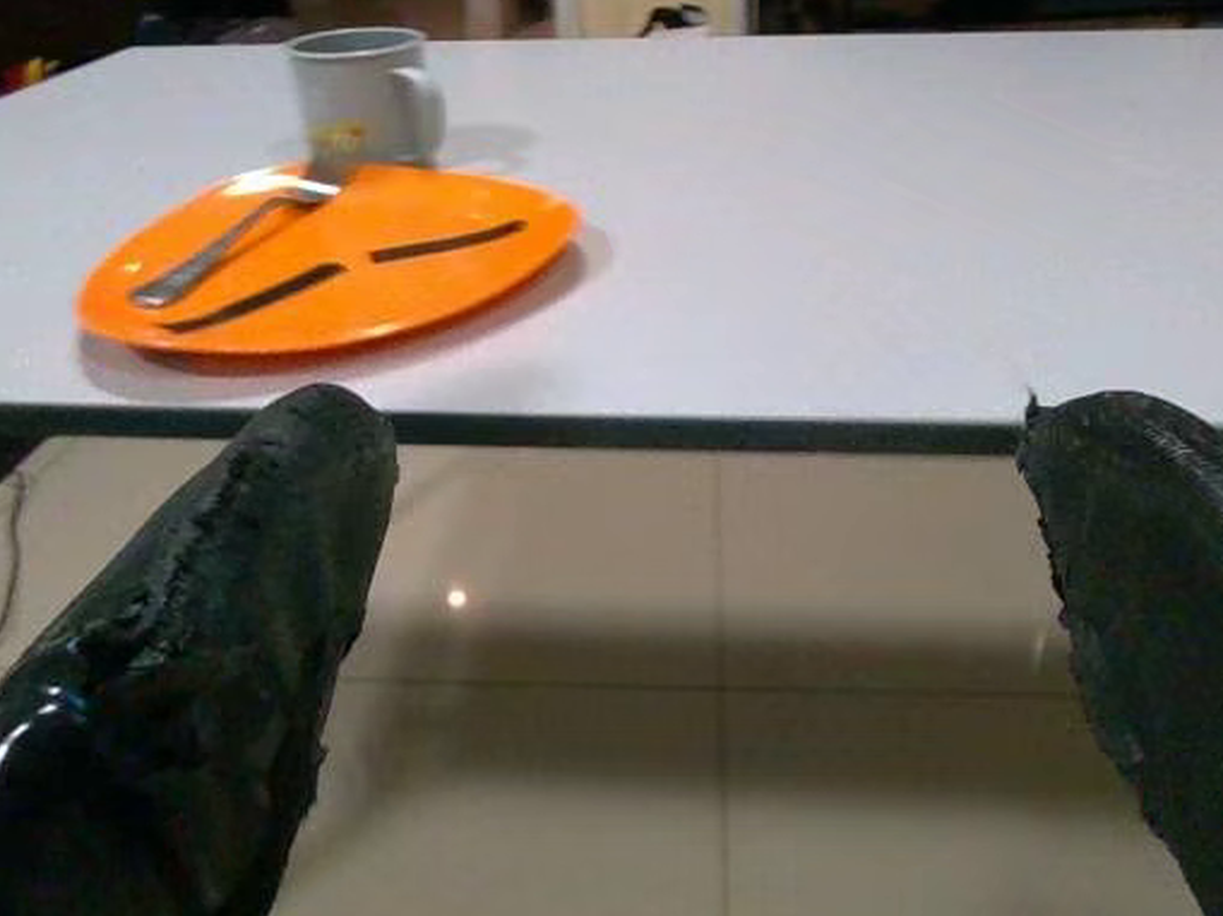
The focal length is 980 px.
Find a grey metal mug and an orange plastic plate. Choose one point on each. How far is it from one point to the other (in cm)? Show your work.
Grey metal mug: pixel (368, 90), depth ≈ 53.7 cm
Orange plastic plate: pixel (392, 251), depth ≈ 44.8 cm
Gap across the image ≈ 10.5 cm
Depth gap = 53.7 - 44.8 = 8.9 cm
Straight-line distance = √(gap across the image² + depth gap²) = √(10.5² + 8.9²) = 13.8 cm
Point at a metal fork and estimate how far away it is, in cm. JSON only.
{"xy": [224, 246], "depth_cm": 45.2}
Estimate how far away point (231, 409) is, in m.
0.349
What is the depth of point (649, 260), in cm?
44.1
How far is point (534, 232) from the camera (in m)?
0.450
